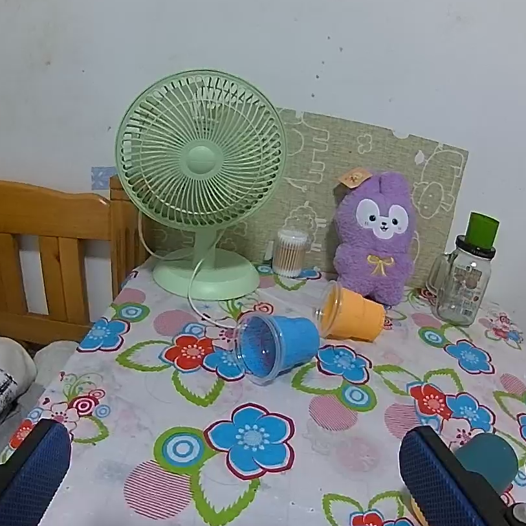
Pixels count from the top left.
Q: If the image is cropped to the columns between its left edge and the orange cup at pixel x=345, y=314's center, is the green fan's center inside the crop?
A: Yes
Q: If I exchange the positions of the green fan and the blue cup at pixel x=294, y=343, which way does the green fan travel in this photo, right or left?
A: Right
Q: Which of the green fan or the orange cup at pixel x=345, y=314 would a wiper moving downward from the image's top border reach sooner?
A: The green fan
Q: If the image were rotated by two quarter turns, would the orange cup at pixel x=345, y=314 sit on the right or left?
A: Left
